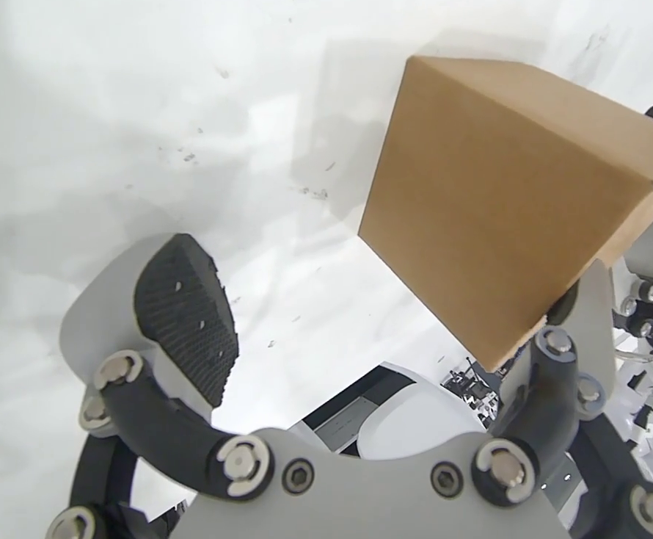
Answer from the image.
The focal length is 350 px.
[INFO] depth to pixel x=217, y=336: 4.5 in
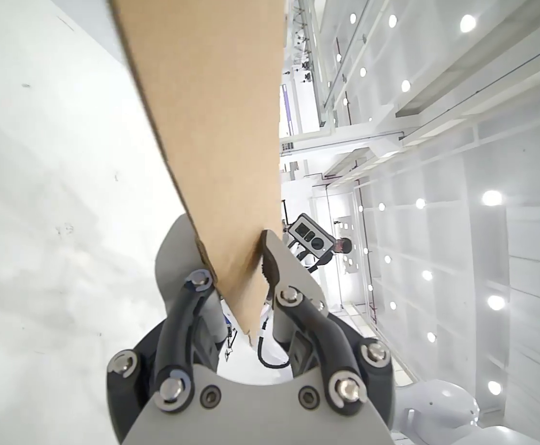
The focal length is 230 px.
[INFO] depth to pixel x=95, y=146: 13.0 in
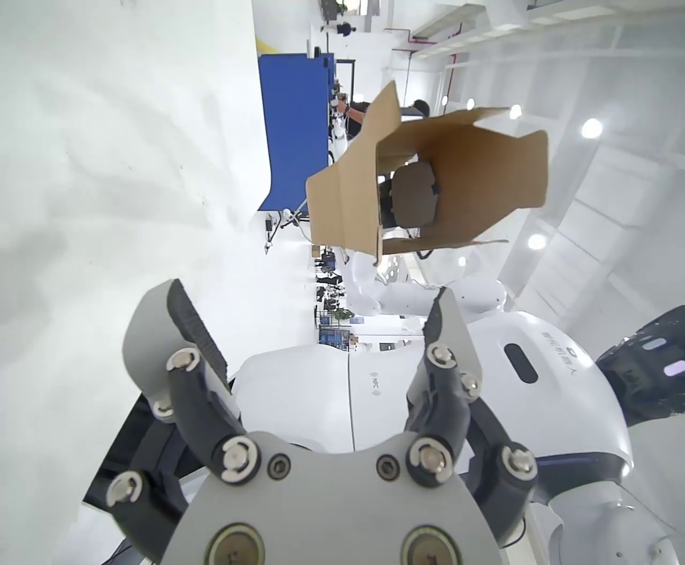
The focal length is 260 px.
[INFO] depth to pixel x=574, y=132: 158.0 in
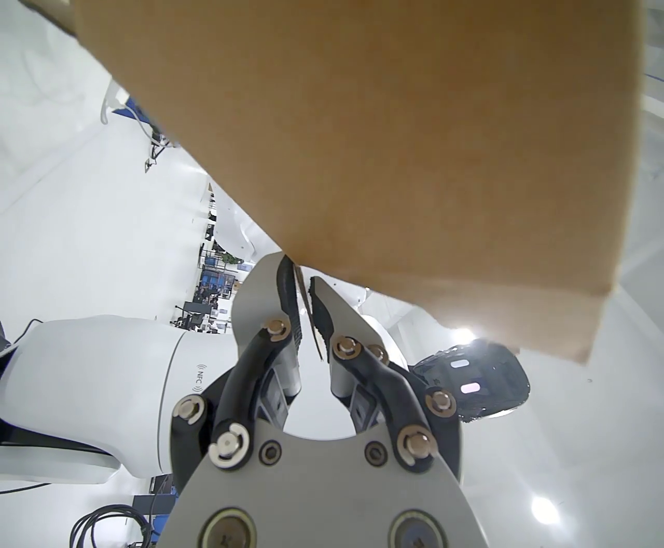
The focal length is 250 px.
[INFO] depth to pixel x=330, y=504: 2.0 in
